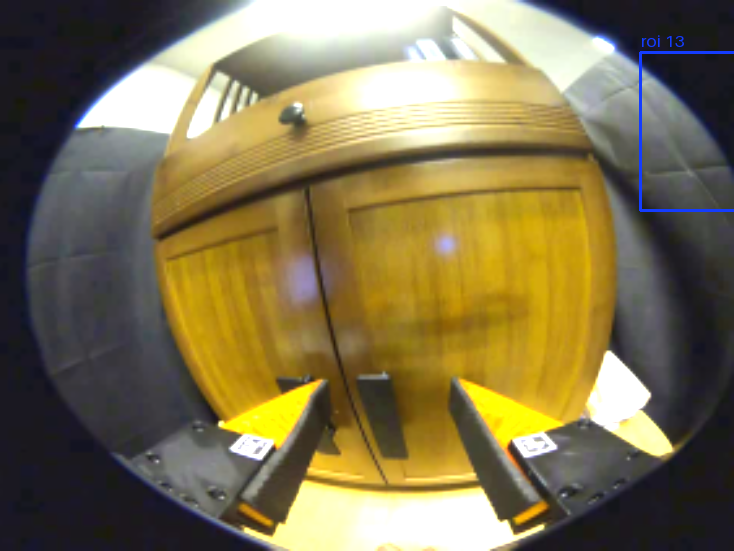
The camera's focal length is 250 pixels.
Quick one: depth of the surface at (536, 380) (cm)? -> Estimated at 17.2 cm.
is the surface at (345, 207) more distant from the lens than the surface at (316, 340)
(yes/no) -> no
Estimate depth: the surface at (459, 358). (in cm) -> Depth: 18.5 cm.
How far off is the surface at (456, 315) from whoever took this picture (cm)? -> About 17.9 cm.
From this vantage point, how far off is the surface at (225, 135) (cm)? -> Depth: 20.1 cm.
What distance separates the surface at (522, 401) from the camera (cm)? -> Somewhere near 17.9 cm.
